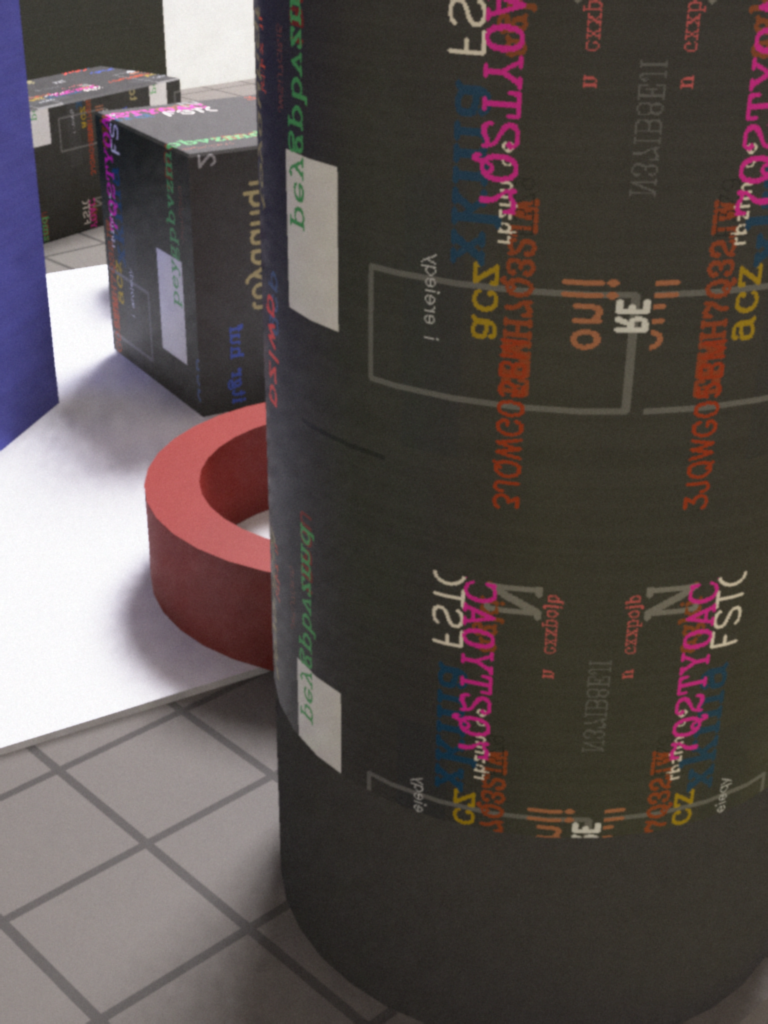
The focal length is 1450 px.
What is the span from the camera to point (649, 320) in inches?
6.53

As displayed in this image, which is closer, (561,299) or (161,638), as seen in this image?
(561,299)

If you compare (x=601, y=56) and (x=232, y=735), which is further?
(x=232, y=735)

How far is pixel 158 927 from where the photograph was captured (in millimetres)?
240

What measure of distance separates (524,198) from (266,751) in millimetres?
153

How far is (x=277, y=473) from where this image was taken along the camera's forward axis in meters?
0.21

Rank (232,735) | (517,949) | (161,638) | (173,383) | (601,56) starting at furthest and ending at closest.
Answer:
(173,383), (161,638), (232,735), (517,949), (601,56)

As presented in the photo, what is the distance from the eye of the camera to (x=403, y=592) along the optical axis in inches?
7.48

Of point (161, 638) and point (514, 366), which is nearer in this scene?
point (514, 366)

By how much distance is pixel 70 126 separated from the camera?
0.58 m

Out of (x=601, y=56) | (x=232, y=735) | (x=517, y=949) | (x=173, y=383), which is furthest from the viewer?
(x=173, y=383)

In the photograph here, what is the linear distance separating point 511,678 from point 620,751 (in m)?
0.02

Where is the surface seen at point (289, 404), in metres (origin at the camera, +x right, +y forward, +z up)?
(-0.013, 0.197, 0.015)

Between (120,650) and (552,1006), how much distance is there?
0.444 feet

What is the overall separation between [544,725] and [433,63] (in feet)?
0.28

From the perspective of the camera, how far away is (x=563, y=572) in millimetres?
181

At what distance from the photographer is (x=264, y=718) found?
0.963ft

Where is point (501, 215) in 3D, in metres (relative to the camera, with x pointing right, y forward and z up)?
(0.013, 0.162, 0.033)

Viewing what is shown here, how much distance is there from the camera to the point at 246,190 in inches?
15.94

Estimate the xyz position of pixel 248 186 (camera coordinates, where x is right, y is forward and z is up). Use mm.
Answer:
(-38, 405, 91)

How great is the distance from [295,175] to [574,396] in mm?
45

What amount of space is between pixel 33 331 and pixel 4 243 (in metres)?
0.03

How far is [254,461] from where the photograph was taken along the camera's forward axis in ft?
1.20
